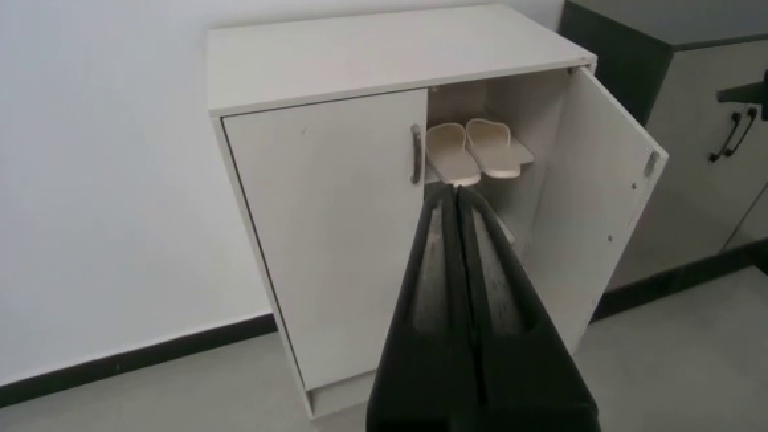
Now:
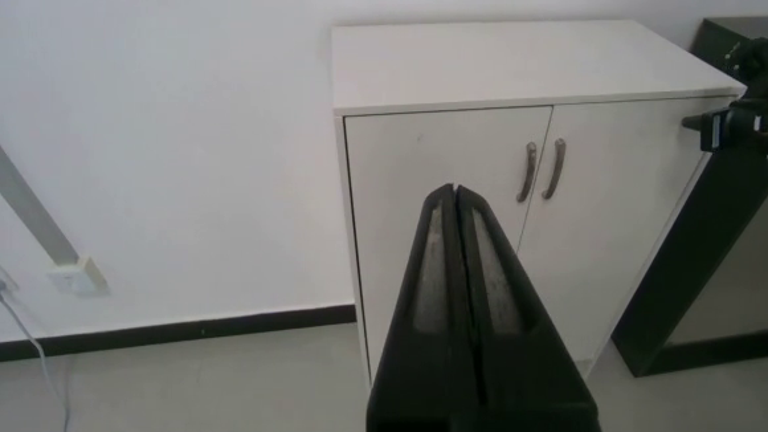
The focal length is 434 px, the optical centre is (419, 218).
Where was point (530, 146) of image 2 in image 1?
[414, 128]
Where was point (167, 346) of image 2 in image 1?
[78, 390]
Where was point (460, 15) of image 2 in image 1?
[338, 10]
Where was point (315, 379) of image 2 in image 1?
[249, 394]
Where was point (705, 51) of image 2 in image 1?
[567, 27]
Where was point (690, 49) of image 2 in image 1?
[555, 27]
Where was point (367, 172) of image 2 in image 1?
[256, 171]
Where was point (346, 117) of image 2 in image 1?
[223, 117]
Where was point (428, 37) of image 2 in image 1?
[307, 34]
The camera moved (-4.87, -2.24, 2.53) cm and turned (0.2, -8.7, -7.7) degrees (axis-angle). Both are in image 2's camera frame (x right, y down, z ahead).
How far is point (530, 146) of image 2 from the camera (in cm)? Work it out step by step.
In image 1: (414, 128)
Lens distortion: small
With the camera's turn undone = (414, 128) rotated by (-0.2, 8.7, 7.7) degrees = (492, 133)
Disparity in x = 492 − 530 = -38 px
Pixels from centre = 492 − 419 = 73 px
Depth = (focal length × move right − pixels from centre × move ahead) ÷ disparity = (434 × (-4.87) − 73 × 2.53) ÷ (-38) = (-2113.58 − 184.69) ÷ (-38) = -2298.27 ÷ (-38) = 60.5 cm
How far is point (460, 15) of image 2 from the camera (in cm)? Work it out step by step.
In image 1: (338, 10)
Lens distortion: small
With the camera's turn undone = (338, 10) rotated by (-0.2, 8.7, 7.7) degrees = (433, 10)
Disparity in x = 433 − 460 = -27 px
Pixels from centre = 433 − 419 = 14 px
Depth = (focal length × move right − pixels from centre × move ahead) ÷ disparity = (434 × (-4.87) − 14 × 2.53) ÷ (-27) = (-2113.58 − 35.42) ÷ (-27) = -2149 ÷ (-27) = 79.6 cm
